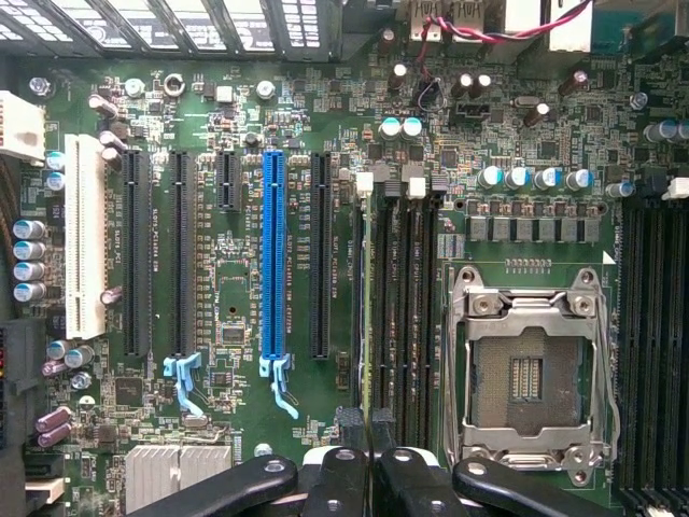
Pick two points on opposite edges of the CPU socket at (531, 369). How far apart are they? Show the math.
Physical span ≈ 8.4 cm
Edges: (529, 469), (533, 289)
Apparent span = √((533 − 529)² + (469 − 289)²) = 180 px
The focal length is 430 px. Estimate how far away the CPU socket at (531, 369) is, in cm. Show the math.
Distance = focal length × physical span ÷ apparent span = 430 × 8.4 ÷ 180 = 20.1 cm
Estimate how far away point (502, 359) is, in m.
0.195
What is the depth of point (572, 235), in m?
0.191
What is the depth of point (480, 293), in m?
0.192
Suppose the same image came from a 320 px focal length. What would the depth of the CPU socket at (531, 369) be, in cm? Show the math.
Distance = focal length × physical span ÷ apparent span = 320 × 8.4 ÷ 180 = 14.9 cm
